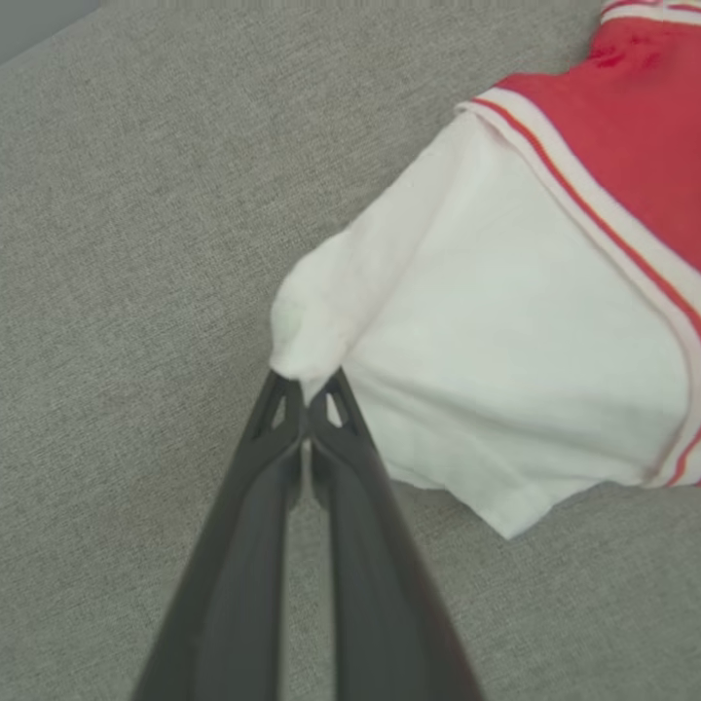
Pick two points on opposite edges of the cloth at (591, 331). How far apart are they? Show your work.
Actual size ≈ 14.7 cm
Edge pixels: (591, 51), (591, 483)
Apparent size = 483 − 51 = 432 px
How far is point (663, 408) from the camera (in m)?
0.14
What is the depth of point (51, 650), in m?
0.17
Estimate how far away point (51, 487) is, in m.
0.18
